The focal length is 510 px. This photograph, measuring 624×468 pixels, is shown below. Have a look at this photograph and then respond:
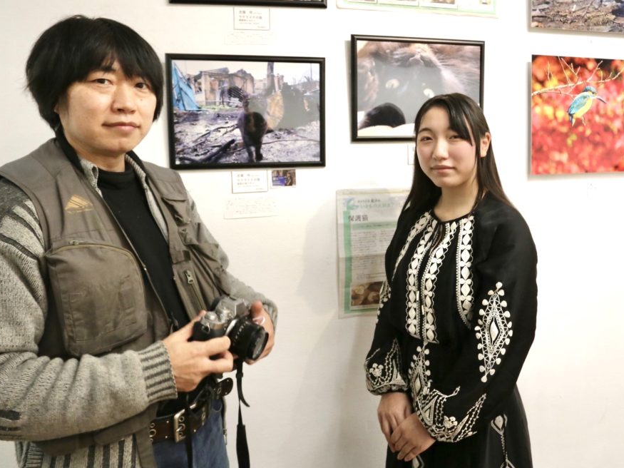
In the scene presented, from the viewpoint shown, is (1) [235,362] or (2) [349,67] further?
(2) [349,67]

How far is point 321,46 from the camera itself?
160 centimetres

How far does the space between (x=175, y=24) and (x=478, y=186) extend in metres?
0.97

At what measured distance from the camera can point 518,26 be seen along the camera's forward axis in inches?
70.0

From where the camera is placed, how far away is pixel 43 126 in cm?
142

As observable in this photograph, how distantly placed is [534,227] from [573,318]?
0.40 m

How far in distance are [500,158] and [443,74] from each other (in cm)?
37

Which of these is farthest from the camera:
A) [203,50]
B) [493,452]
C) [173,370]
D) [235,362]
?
[203,50]

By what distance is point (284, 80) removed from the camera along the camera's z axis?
157 centimetres

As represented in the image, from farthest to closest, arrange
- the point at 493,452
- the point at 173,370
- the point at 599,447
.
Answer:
1. the point at 599,447
2. the point at 493,452
3. the point at 173,370

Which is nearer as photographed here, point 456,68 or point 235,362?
point 235,362

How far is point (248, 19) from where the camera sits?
1523mm

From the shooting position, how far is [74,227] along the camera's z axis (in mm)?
844

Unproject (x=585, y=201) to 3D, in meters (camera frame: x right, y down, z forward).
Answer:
(1.03, -0.12, 1.92)

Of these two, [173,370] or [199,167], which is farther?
[199,167]

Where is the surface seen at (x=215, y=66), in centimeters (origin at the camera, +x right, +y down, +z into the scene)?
(-29, -50, 151)

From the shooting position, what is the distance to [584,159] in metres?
1.89

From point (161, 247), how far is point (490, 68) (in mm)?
1332

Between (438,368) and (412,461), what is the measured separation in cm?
30

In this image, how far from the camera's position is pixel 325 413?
5.65ft

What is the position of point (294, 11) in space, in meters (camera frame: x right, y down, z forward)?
(-0.05, -0.68, 1.56)

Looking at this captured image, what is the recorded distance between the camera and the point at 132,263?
0.88m

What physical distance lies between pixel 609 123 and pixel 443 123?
3.38 ft
